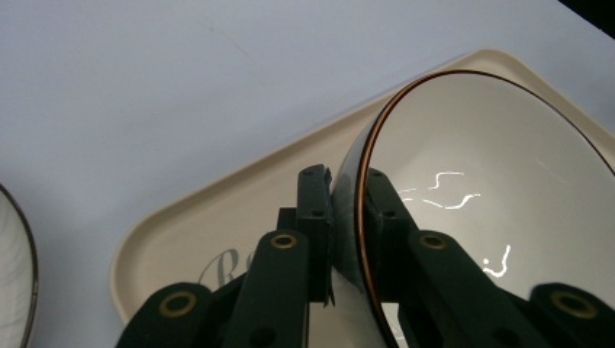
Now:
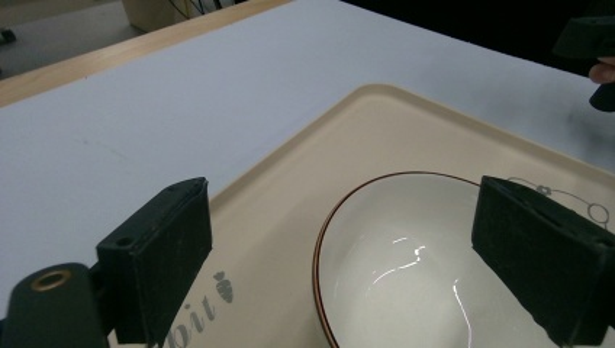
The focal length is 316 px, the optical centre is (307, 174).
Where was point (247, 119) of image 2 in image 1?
[364, 51]
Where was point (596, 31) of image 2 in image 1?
out of view
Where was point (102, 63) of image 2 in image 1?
out of view
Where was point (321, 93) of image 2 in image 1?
[438, 44]
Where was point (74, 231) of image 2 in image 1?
[205, 113]
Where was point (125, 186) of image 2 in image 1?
[249, 84]
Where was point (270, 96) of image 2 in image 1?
[389, 32]
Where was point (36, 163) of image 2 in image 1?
[170, 37]
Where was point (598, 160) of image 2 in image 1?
out of view
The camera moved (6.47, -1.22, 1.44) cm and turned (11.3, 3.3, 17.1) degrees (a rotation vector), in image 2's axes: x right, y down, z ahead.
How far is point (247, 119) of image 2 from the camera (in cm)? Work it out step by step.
In image 1: (364, 51)
Lens distortion: small
Without the rotation = (364, 51) rotated by (-11.3, -3.3, -17.1) degrees = (316, 110)
Shift in x = 316 − 247 = 69 px
Pixels from centre = 316 − 307 = 9 px
Depth = (focal length × move right − pixels from centre × move ahead) ÷ shift = (316 × 6.47 − 9 × 1.44) ÷ 69 = (2044.52 − 12.96) ÷ 69 = 2031.56 ÷ 69 = 29.4 cm
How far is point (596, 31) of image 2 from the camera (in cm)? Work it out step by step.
In image 1: out of view, so can't triangulate
Depth ≈ 19.6 cm
